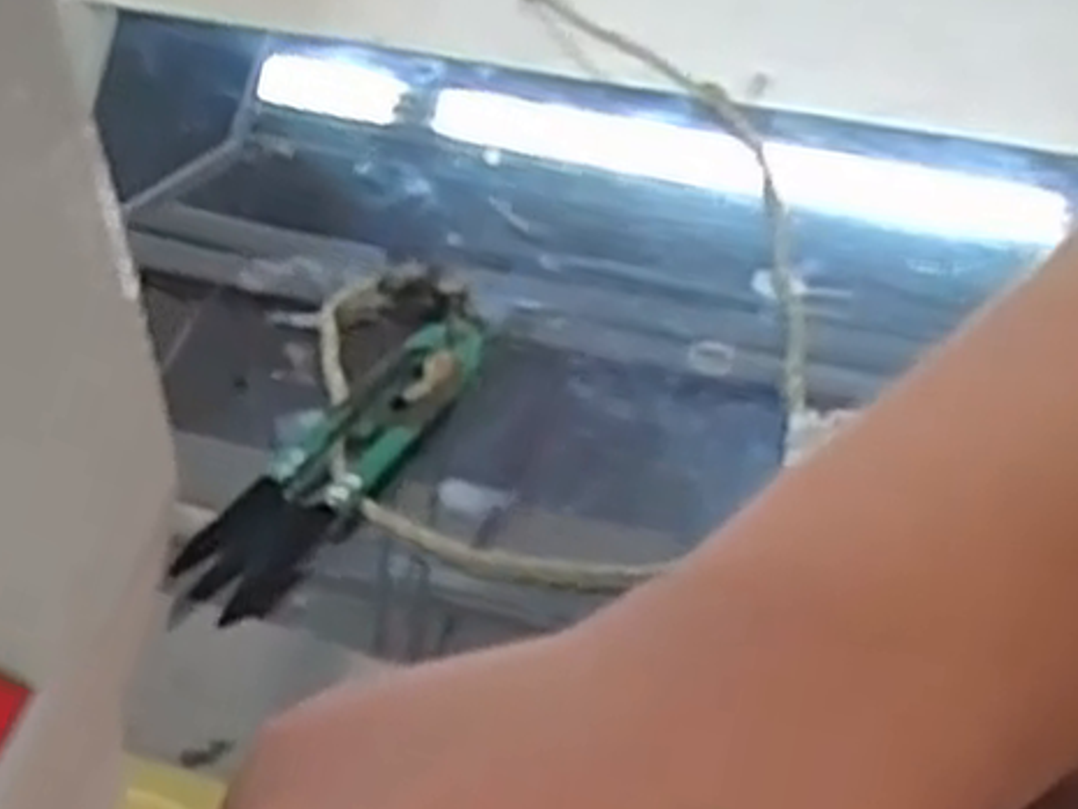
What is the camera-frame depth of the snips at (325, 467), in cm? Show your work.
Edge pixels: (176, 617), (475, 318)
Real span parallel to the image plane ≈ 10.0 cm
Span in pixels = √((475 − 176)² + (617 − 318)²) = 423 px
Focal length ≈ 1690 px
Depth = focal length × real span ÷ span in pixels = 1690 × 10.0 ÷ 423 = 40.0 cm
